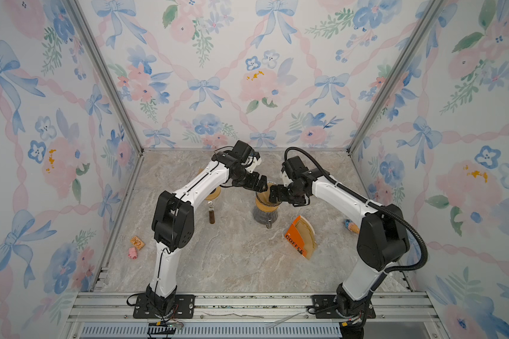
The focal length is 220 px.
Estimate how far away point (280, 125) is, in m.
1.164
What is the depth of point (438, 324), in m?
0.736
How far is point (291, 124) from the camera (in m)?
1.171
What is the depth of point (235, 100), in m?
1.063
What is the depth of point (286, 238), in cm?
90.5
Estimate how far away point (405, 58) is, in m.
0.871
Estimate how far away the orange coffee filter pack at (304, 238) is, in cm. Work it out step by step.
Real size ≈ 10.8 cm
Edges: (294, 248), (313, 229)
Size in pixels = √((313 − 294)² + (248 − 229)²) = 27 px
Depth = focal length × real size ÷ size in pixels = 220 × 10.8 ÷ 27 = 88.0 cm
